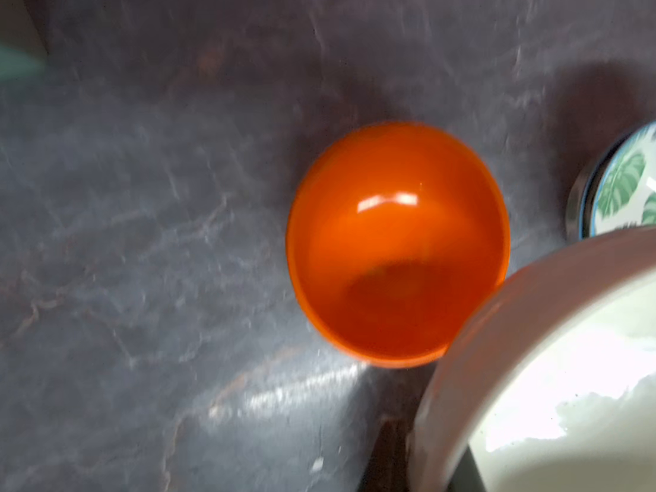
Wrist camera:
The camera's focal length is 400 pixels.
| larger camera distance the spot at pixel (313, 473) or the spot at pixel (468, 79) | The spot at pixel (313, 473) |
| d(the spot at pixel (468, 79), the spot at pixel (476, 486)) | 240 millimeters |
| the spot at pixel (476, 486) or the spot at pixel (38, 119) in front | The spot at pixel (476, 486) |
